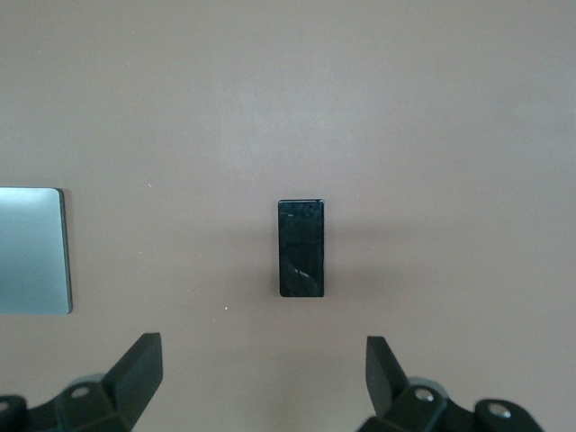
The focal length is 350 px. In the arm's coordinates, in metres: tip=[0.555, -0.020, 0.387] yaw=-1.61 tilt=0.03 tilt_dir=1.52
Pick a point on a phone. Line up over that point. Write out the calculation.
Phone: at (301, 216)
Going straight down, the gripper lands at: (289, 227)
Error right in the picture: about 0.018 m
Error up in the picture: about 0.017 m
Picture right, in the arm's axes = (cos(yaw), sin(yaw)) = (cos(-1.61), sin(-1.61)) = (-0.039, -0.999)
Picture up, in the arm's axes = (-sin(yaw), cos(yaw)) = (0.999, -0.039)
Move = error right * picture right + error up * picture up = 0.018 * (-0.039, -0.999) + 0.017 * (0.999, -0.039) = (0.016, -0.019) m
New position = tip + move = (0.555, -0.020) + (0.016, -0.019) = (0.571, -0.039) m
Distance to move = sqrt(0.016^2 + (-0.019)^2) = 0.025 m
Lined up before the move (within 0.02 m)? 0.025 >= 0.02, so no
